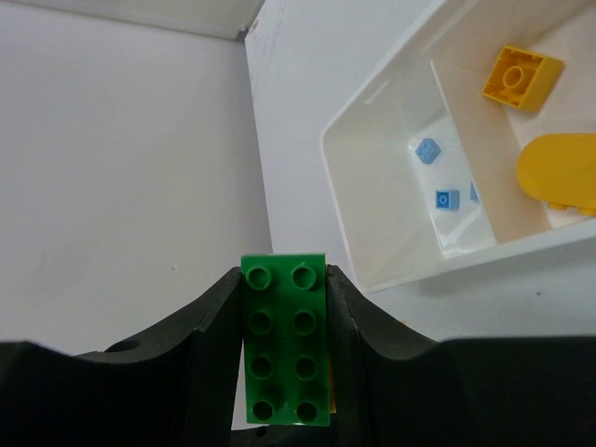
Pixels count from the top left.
The distance from the camera to pixel column 186, row 199 comes out to 27.2in.
From the camera's viewpoint, the closer of the green brick at column 286, row 340 and pixel column 383, row 128 is the green brick at column 286, row 340.
Pixel column 494, row 153 has a depth from the camera of 9.2in.
Straight-line distance, pixel column 416, row 85 to the green brick at column 286, row 340: 8.4in.
The distance from the camera to pixel column 416, row 85 comes out to 10.4in.
As the crow flies, pixel column 291, row 221 to pixel column 383, row 128 is 11.5in.
The estimated distance from pixel column 186, row 199 to pixel column 424, row 60 is 21.3in.
The real-world distance between pixel column 494, row 153 and pixel column 449, row 123 is approximately 3.3in.
